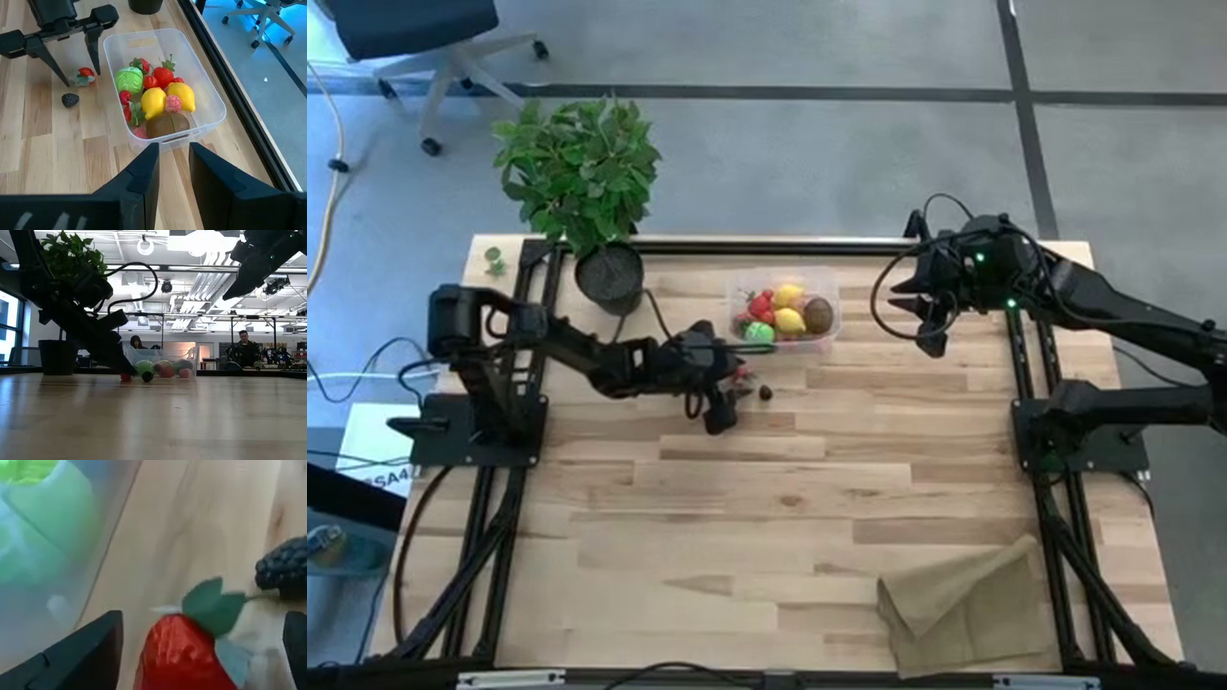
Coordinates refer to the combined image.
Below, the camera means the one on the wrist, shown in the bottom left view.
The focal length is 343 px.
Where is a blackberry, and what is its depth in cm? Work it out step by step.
Location: (295, 567)
Endpoints: (293, 538), (293, 602)
Apparent size = 602 - 538 = 64 px
True size ≈ 2.2 cm
Distance = focal length * true size / apparent size = 343 * 2.2 / 64 = 11.8 cm
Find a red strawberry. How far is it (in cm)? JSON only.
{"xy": [179, 666], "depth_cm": 9.2}
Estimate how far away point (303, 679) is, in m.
0.093
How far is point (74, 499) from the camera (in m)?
0.114
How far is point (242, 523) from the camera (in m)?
0.146
